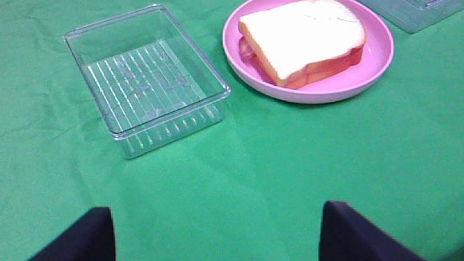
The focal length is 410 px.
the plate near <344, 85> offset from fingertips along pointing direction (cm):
38.0
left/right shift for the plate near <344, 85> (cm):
16.2 to the right
